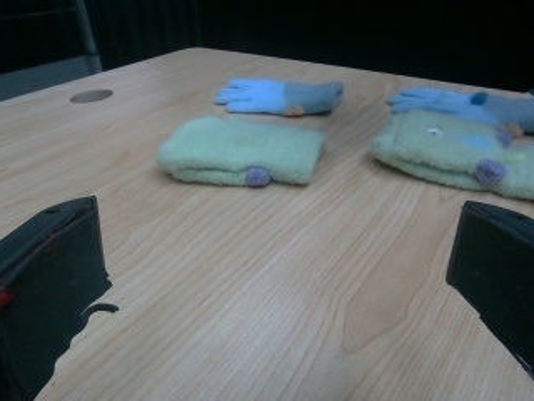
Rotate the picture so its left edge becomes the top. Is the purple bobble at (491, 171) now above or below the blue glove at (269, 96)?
below
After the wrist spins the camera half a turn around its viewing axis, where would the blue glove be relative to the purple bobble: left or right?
right
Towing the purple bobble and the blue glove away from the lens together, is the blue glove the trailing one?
no
